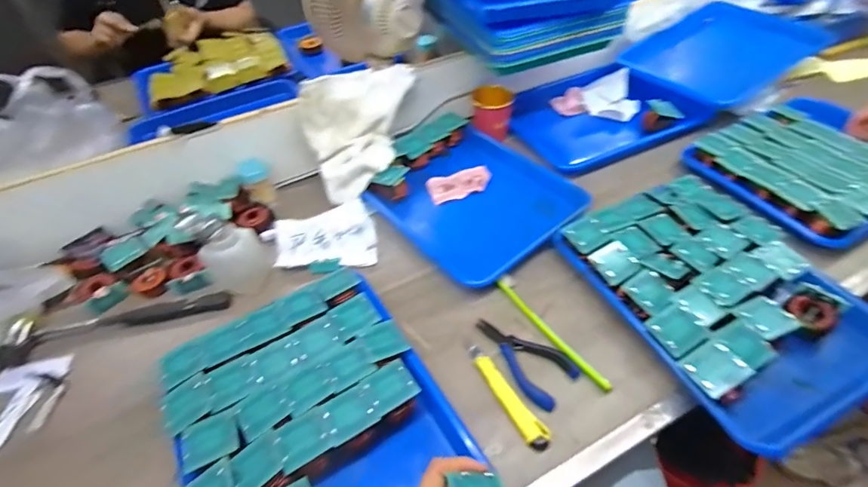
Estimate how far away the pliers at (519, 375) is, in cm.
48.6
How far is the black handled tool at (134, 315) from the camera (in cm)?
55.6
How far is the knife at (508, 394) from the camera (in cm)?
45.9
